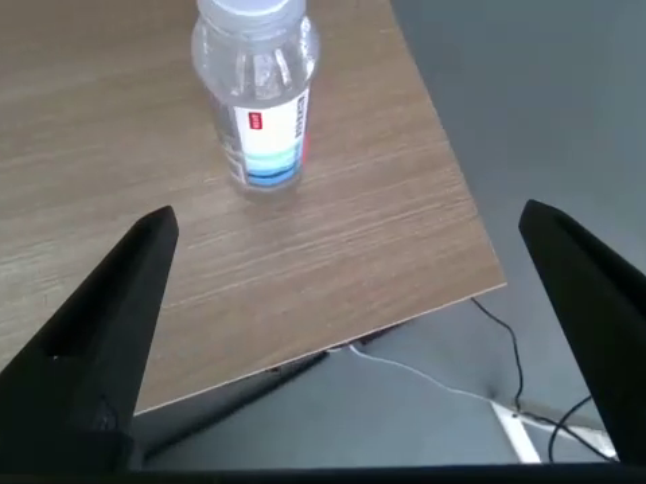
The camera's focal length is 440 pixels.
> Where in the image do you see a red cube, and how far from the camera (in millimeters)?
I can't answer that: there isn't a red cube in the photo.
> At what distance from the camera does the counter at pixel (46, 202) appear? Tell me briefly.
The counter at pixel (46, 202) appears at a camera distance of 329 mm.
